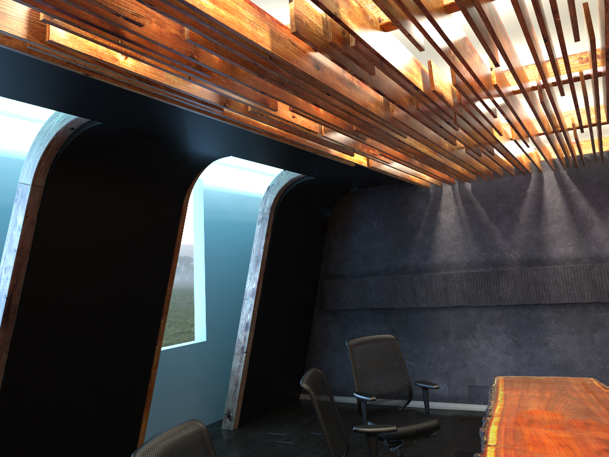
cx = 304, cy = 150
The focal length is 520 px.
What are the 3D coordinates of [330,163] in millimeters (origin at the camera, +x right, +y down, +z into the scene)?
(291, 154, 5874)

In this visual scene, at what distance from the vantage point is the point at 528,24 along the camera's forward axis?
2558mm

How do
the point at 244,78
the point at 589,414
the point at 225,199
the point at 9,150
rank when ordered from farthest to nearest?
the point at 225,199
the point at 9,150
the point at 589,414
the point at 244,78

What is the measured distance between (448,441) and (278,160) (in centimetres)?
352

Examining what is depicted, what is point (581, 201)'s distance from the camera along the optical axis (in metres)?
6.51

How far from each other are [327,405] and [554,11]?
266cm

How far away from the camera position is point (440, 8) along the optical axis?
98.1 inches

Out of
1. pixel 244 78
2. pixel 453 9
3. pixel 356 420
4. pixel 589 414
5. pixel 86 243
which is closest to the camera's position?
pixel 453 9

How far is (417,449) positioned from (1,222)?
15.6ft

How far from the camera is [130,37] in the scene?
7.62 feet

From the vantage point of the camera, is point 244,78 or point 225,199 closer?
point 244,78

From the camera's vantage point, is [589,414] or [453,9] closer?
[453,9]

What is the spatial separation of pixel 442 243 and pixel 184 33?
5.68m

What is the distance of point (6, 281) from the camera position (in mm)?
3965

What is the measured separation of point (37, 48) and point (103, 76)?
0.42 m

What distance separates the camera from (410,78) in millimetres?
3079

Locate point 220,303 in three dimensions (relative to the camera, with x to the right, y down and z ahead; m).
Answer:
(-1.20, 2.19, 7.48)

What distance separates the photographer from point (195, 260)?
7417 millimetres

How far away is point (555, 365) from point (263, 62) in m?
5.77

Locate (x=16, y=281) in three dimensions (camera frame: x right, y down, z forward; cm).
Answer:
(-220, 100, 398)

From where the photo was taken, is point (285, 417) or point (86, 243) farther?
point (285, 417)

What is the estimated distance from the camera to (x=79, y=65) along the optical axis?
2582 millimetres

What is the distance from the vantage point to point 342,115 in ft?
12.2
